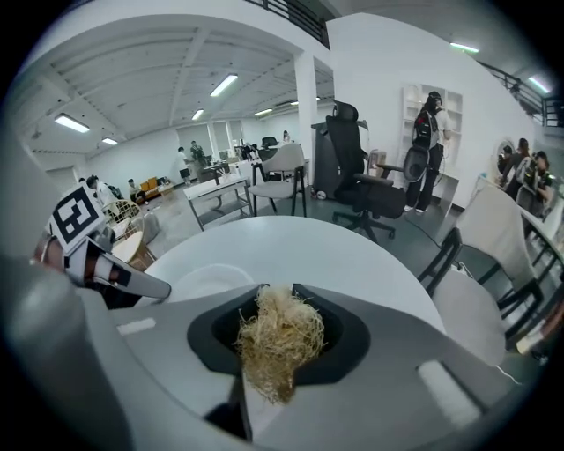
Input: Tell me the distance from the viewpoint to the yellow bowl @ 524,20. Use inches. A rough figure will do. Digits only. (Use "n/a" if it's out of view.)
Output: n/a
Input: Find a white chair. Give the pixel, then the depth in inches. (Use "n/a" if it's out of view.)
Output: 285,167, 47 inches
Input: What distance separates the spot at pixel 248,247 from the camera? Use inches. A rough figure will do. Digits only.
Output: 10
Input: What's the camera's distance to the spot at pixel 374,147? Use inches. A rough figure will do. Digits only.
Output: 73
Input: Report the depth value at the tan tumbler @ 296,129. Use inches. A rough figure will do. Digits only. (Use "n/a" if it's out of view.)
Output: n/a
